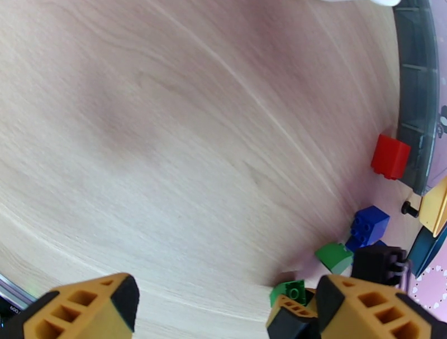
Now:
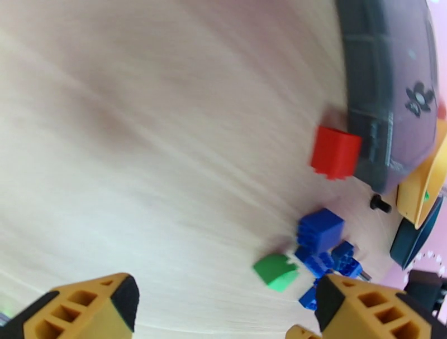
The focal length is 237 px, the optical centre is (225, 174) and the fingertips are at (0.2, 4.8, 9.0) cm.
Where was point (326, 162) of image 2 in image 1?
[384, 164]
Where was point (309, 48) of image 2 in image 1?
[380, 69]
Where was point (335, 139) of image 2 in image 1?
[394, 145]
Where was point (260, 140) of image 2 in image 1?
[345, 140]
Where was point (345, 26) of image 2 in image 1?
[402, 55]
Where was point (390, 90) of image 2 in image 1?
[435, 112]
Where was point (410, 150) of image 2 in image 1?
[441, 163]
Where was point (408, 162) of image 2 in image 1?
[438, 172]
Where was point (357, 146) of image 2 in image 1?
[407, 153]
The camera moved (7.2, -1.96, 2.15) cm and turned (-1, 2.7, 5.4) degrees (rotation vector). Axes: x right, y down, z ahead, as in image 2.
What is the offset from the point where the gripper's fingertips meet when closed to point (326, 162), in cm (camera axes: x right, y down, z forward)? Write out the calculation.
Same point in image 1: (384, 164)
Lens distortion: too large to triangulate
Depth by eye ~ 19.2 cm
Right of the camera ~ 8.8 cm
Down from the camera ~ -1.1 cm
From the fingertips = (right, down, depth) - fingertips = (8.8, -1.1, 19.2) - (0.2, 4.8, 9.0) = (8.6, -5.9, 10.2) cm
Between the fingers? no
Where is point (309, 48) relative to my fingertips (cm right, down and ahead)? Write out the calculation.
Same point in image 1: (380, 69)
Lens distortion: too large to triangulate
Depth by eye ~ 16.8 cm
Right of the camera ~ 7.2 cm
Down from the camera ~ -10.8 cm
From the fingertips = (right, down, depth) - fingertips = (7.2, -10.8, 16.8) - (0.2, 4.8, 9.0) = (7.0, -15.6, 7.8) cm
Between the fingers? no
